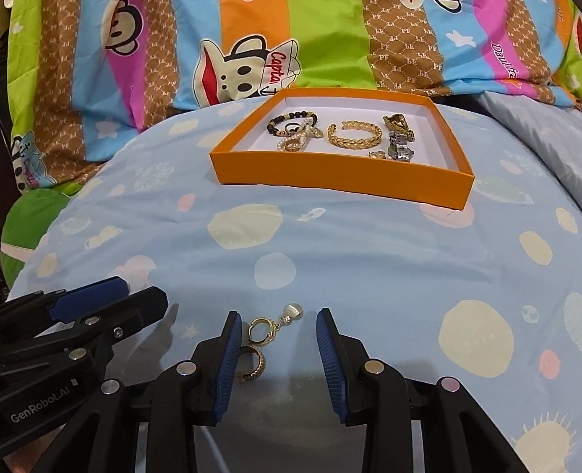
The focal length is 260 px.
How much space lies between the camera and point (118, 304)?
0.329ft

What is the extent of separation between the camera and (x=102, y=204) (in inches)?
9.73

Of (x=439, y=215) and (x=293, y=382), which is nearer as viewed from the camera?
(x=293, y=382)

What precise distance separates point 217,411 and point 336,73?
19.86 inches

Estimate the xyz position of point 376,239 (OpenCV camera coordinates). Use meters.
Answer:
(0.054, 0.001, 0.159)

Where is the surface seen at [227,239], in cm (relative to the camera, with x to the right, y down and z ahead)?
(-4.4, 0.2, 17.6)

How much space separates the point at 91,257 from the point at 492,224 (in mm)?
340

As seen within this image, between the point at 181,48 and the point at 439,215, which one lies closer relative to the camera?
the point at 439,215

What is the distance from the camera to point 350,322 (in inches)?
4.86

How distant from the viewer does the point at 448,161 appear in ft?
0.69

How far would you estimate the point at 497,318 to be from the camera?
107 millimetres

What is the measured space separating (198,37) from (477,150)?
51.3 centimetres

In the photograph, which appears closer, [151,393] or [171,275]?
[151,393]

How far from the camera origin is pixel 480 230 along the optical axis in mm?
153

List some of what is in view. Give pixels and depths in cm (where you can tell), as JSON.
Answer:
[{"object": "orange box", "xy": [339, 174], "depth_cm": 18.5}, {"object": "dark bead bracelet", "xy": [283, 122]}, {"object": "striped cartoon-monkey blanket", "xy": [318, 27]}, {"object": "silver watch", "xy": [400, 147], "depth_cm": 22.1}, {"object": "gold cuff bracelet", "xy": [354, 136]}, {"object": "pearl", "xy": [272, 327], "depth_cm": 12.6}]

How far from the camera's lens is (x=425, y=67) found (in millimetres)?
347

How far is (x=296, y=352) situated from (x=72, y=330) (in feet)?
0.34

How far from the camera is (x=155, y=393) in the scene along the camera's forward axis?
5.8cm
